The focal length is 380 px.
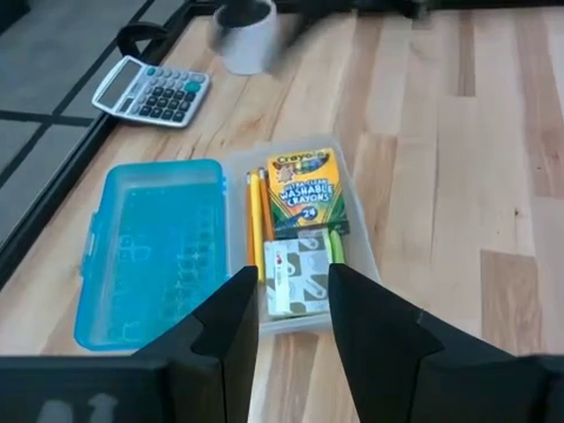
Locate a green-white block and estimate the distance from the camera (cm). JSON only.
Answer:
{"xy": [297, 276], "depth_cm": 35.4}

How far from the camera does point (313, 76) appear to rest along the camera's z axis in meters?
0.576

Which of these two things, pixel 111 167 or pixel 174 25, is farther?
pixel 174 25

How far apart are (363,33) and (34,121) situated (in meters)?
2.363

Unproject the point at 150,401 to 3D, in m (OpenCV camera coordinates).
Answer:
(-0.012, 0.018, 0.035)

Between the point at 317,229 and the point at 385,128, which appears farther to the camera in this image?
the point at 385,128

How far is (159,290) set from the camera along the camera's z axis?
386 millimetres

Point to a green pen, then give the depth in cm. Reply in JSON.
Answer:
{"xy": [336, 246], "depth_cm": 36.9}

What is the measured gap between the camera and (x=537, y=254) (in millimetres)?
370

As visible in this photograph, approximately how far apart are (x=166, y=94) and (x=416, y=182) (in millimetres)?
378

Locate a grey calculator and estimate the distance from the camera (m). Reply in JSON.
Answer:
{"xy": [154, 91], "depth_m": 0.570}

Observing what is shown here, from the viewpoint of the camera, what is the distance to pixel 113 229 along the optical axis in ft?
1.447

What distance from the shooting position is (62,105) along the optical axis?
2.329 m

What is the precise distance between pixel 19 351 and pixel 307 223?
1.041 ft

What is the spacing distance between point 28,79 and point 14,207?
1280 mm

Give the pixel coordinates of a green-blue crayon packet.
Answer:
(307, 187)

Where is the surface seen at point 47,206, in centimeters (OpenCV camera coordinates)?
(-29.9, -0.7, 46.3)

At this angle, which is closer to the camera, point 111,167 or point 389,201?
point 389,201

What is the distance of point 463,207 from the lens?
1.343 feet

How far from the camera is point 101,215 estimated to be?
1.462 feet

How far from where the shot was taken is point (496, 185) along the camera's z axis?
1.386ft
